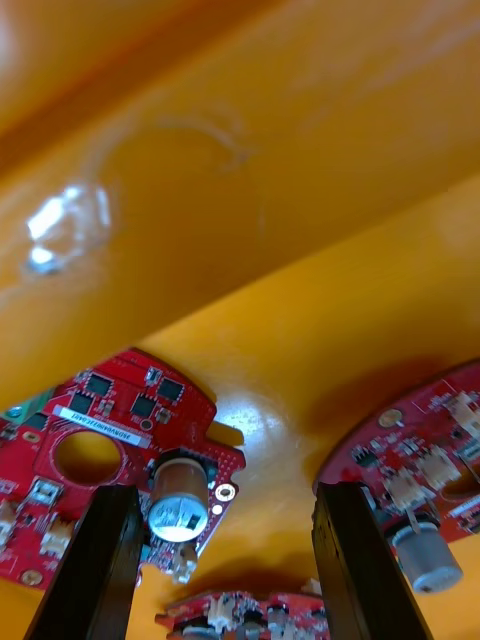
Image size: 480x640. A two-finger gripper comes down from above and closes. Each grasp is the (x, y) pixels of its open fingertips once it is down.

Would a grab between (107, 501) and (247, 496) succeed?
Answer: Yes

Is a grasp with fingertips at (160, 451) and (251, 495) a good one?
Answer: No

